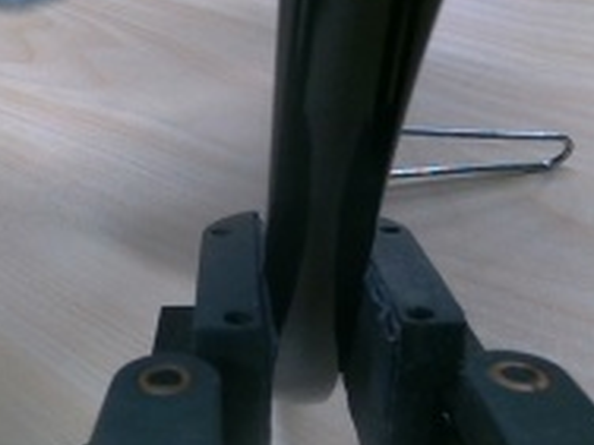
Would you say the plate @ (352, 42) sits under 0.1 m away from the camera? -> Yep.
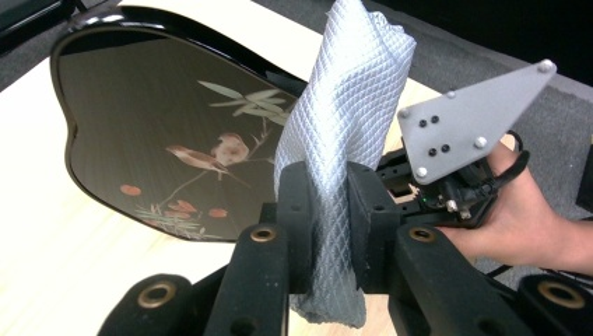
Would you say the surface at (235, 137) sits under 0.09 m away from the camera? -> Nope.
